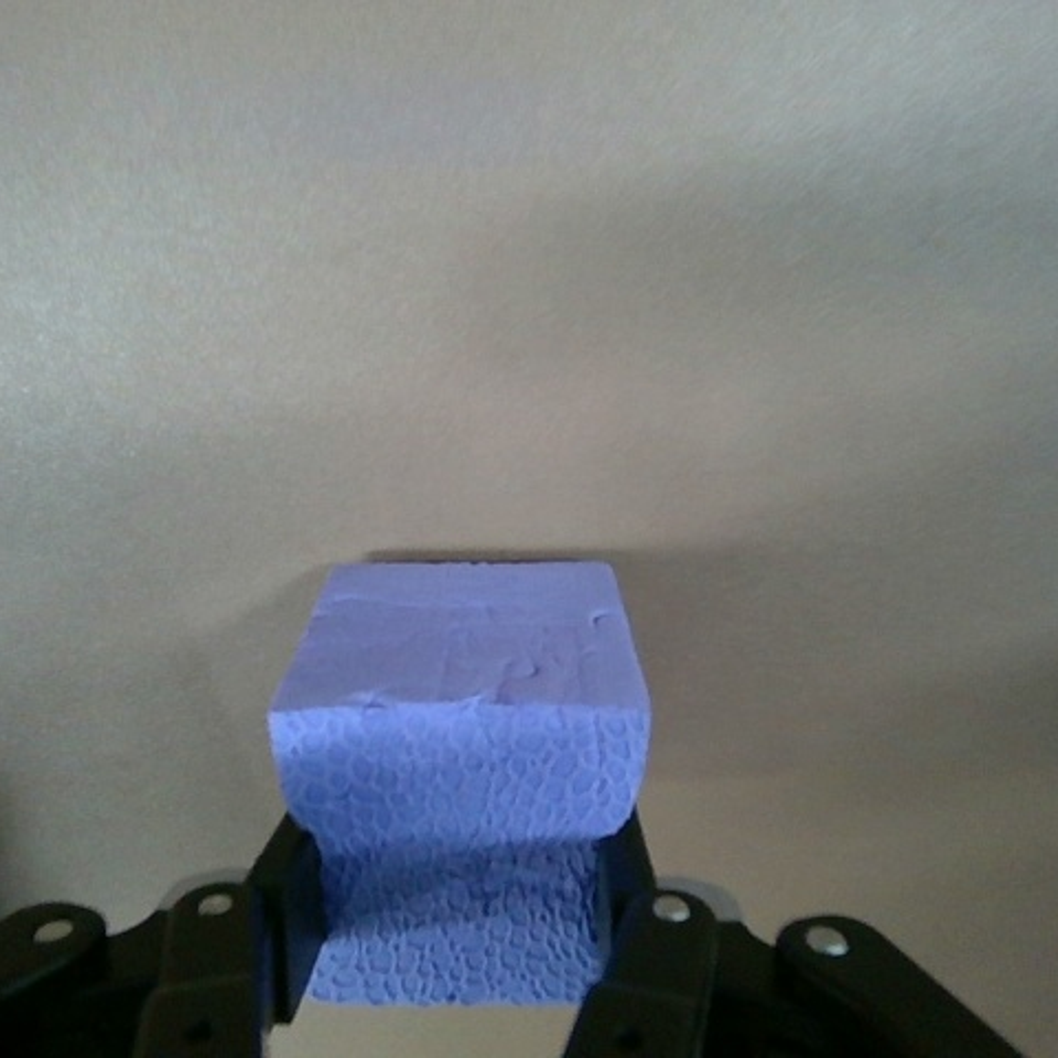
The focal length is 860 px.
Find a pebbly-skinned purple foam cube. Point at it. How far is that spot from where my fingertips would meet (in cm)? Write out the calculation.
Where the fingertips would meet: pixel (464, 861), depth: about 16.4 cm
Pebbly-skinned purple foam cube: pixel (459, 710), depth: about 12.8 cm
Ahead = object depth - fingertip depth = 12.8 - 16.4 = -3.6 cm
Right of the fingertips: about 0.2 cm
Down from the fingertips: about -3.6 cm
Distance = sqrt(ahead^2 + right^2 + down^2) = sqrt((-3.6)^2 + 0.2^2 + (-3.6)^2) = 5.1 cm
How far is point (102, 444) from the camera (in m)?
0.184
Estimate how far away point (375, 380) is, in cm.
18.0
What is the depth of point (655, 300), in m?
0.176
